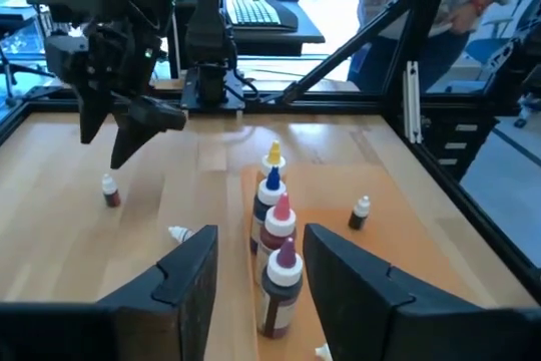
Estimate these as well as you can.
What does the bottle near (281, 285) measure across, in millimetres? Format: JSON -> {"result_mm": 32}
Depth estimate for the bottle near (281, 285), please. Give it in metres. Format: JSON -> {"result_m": 0.26}
